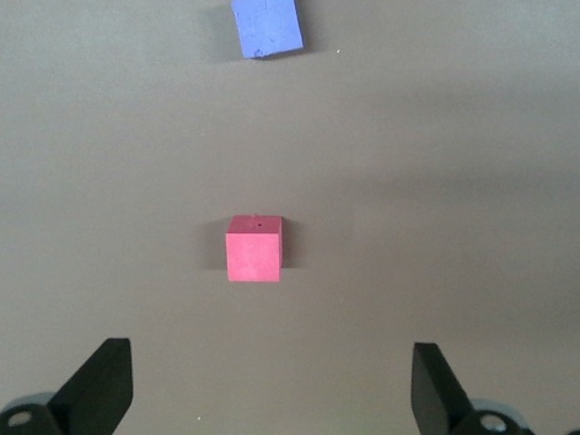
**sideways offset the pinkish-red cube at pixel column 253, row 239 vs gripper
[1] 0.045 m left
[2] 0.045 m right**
1

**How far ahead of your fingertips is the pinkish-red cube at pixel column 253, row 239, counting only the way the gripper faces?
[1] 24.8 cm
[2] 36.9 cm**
2

